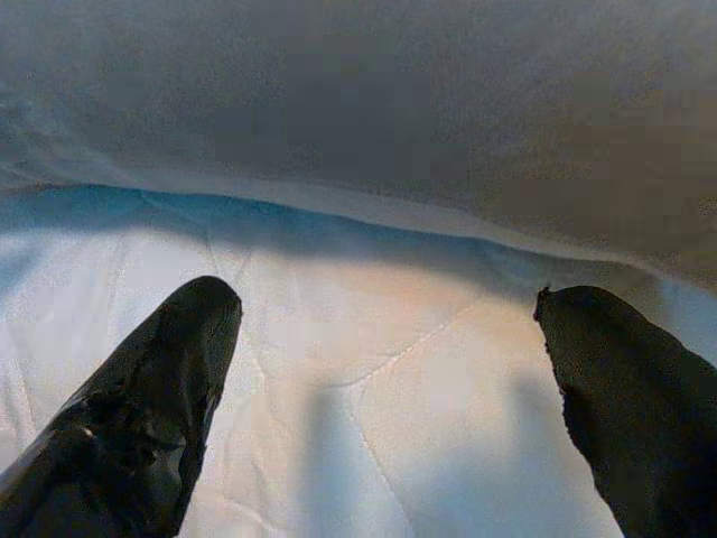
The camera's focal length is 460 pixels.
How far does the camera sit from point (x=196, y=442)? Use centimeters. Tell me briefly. Point (x=196, y=442) sits 7.3 centimeters from the camera.
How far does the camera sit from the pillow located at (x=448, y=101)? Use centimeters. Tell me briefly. The pillow located at (x=448, y=101) sits 9.9 centimeters from the camera.
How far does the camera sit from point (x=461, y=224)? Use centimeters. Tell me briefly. Point (x=461, y=224) sits 13.1 centimeters from the camera.
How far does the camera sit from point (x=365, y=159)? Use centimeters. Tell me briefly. Point (x=365, y=159) sits 11.9 centimeters from the camera.
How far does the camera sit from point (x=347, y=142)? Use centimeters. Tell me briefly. Point (x=347, y=142) sits 11.6 centimeters from the camera.
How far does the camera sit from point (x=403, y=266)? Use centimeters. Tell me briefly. Point (x=403, y=266) sits 18.9 centimeters from the camera.
